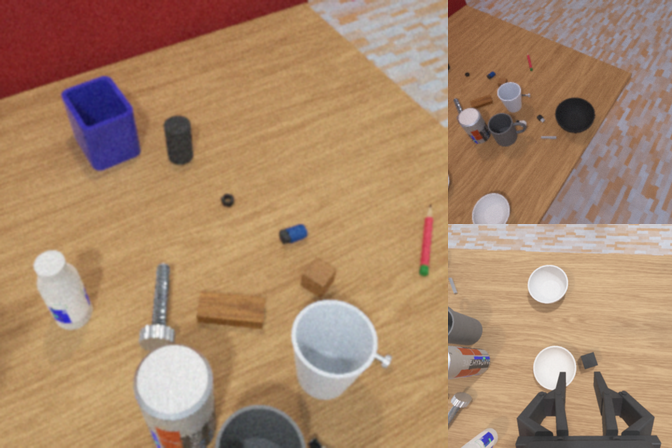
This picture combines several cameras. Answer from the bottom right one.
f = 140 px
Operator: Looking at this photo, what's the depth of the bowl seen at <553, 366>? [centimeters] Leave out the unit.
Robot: 35.5
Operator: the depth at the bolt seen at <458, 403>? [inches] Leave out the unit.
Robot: 13.4
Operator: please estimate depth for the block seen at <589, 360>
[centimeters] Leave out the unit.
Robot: 31.8
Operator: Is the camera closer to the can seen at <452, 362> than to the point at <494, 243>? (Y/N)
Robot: Y
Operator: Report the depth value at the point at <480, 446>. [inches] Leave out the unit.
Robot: 11.7
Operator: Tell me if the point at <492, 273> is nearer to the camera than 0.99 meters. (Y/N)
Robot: Y
